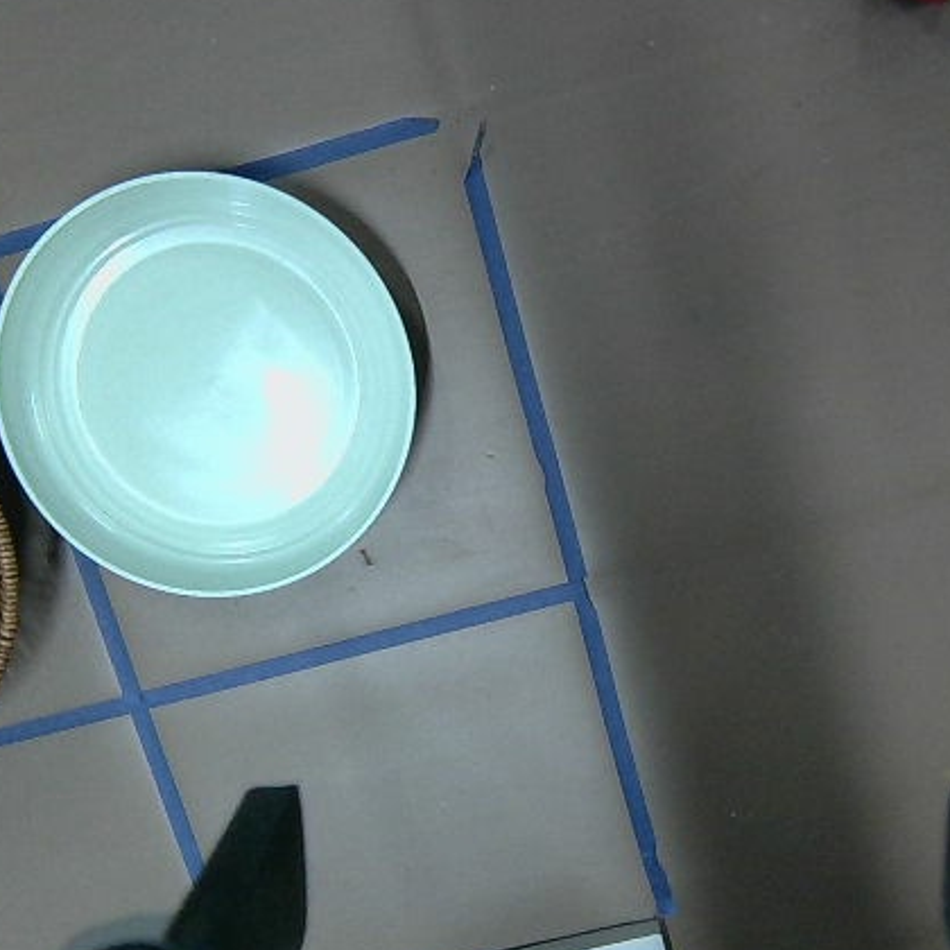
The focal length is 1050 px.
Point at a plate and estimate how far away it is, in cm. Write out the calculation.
Position in the image: (204, 360)
Opposite edges: (106, 190), (299, 577)
Apparent span = sqrt((299 - 106)^2 + (577 - 190)^2) = 432 px
True span ≈ 19.7 cm
Depth = focal length * true span / apparent span = 1050 * 19.7 / 432 = 47.9 cm
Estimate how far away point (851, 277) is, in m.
0.501
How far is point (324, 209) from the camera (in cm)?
49.2
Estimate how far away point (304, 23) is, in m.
0.478
